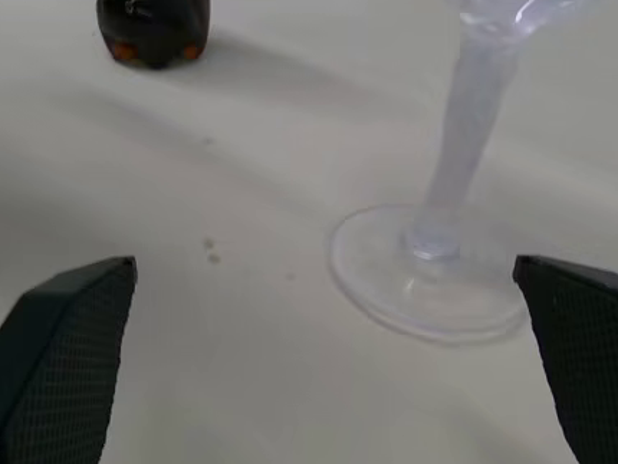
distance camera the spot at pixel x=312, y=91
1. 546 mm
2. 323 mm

2

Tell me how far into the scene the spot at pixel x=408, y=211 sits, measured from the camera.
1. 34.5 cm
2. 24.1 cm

2

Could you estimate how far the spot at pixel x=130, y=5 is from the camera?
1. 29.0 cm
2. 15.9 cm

1

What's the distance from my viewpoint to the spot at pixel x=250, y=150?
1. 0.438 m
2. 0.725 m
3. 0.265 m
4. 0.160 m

3

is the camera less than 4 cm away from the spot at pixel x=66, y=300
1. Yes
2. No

2

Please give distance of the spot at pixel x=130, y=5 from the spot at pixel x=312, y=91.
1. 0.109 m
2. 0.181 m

1

